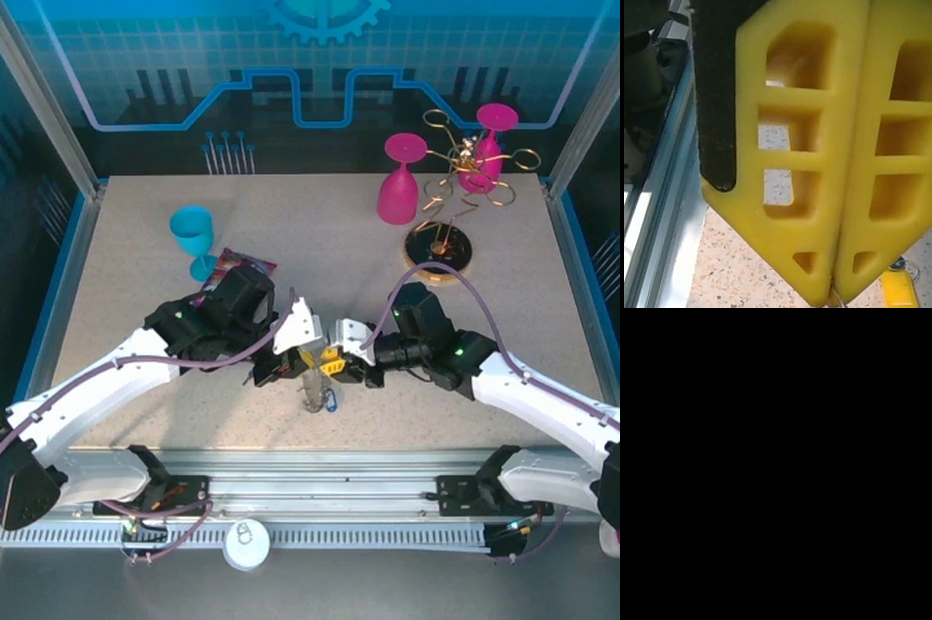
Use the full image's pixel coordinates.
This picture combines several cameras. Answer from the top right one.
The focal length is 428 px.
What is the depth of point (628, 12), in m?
0.30
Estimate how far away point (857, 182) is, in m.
0.08
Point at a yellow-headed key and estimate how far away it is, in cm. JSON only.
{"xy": [898, 288], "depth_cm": 30.4}
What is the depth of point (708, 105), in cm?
6.5
